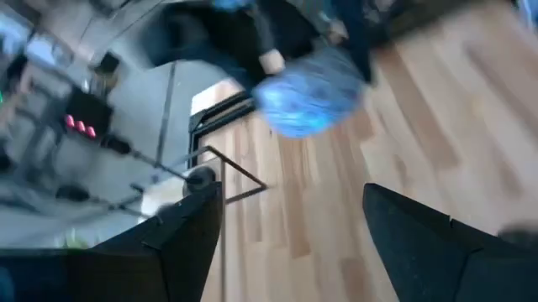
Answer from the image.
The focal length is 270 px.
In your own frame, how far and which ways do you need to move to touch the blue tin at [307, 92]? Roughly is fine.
right: 1 cm, up: 4 cm and forward: 5 cm

